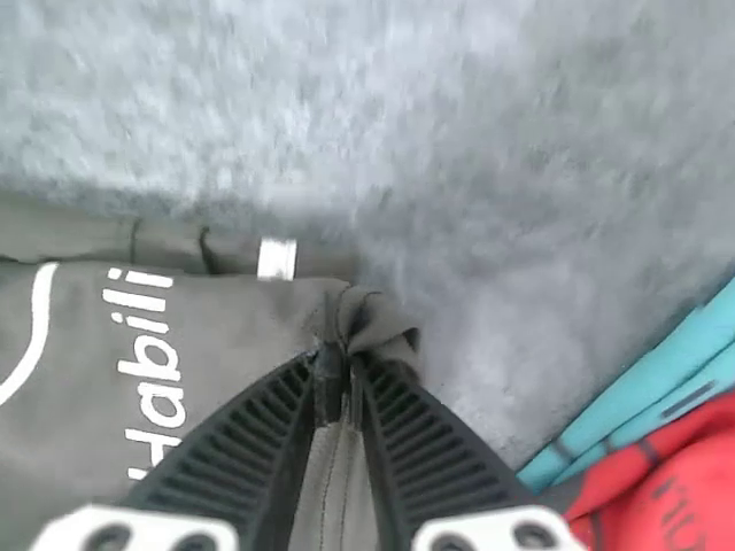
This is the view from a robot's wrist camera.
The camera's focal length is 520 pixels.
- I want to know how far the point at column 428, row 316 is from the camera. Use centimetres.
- around 17 cm
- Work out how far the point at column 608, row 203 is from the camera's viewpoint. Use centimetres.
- around 16 cm
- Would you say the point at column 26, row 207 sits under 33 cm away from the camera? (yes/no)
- yes
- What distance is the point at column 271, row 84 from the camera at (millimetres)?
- around 150 mm
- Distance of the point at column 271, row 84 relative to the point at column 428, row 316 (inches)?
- around 3 in
